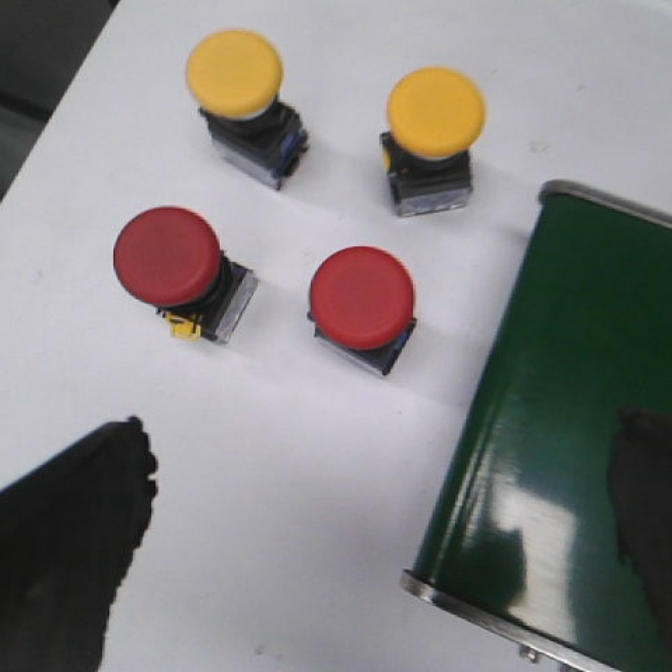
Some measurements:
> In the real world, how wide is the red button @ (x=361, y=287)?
4 cm
